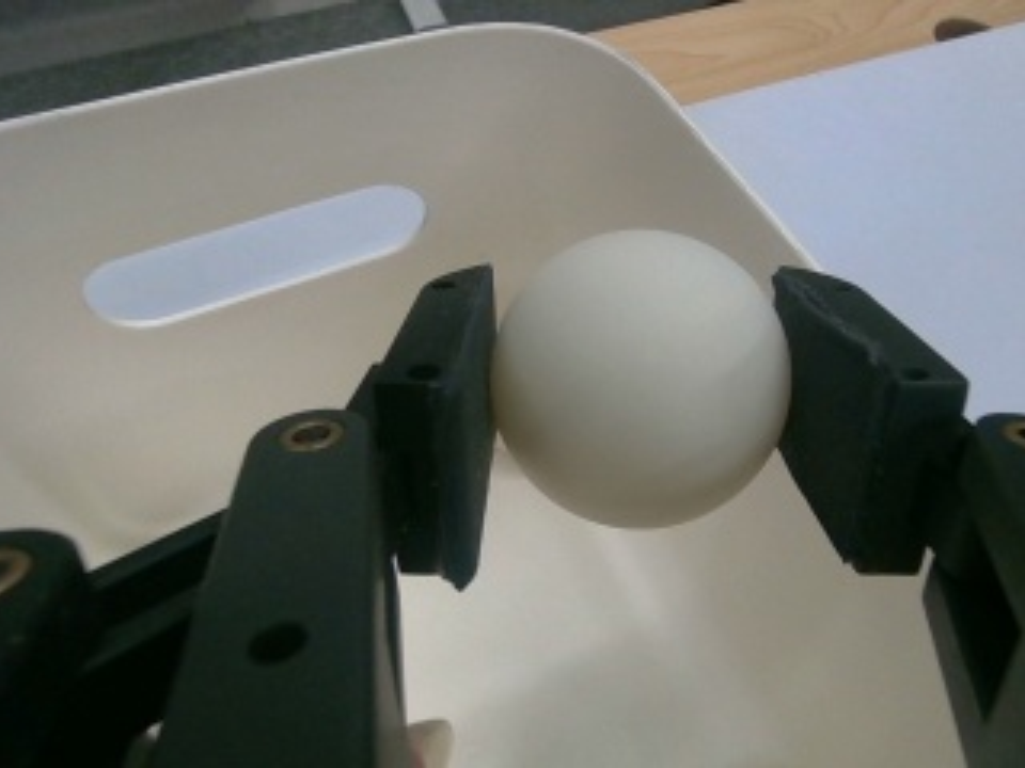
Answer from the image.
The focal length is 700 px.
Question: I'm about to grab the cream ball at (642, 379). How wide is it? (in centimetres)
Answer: 4.4 cm

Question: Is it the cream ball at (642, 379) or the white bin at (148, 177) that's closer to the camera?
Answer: the cream ball

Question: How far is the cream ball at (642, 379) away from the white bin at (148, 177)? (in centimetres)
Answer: 12.1 cm

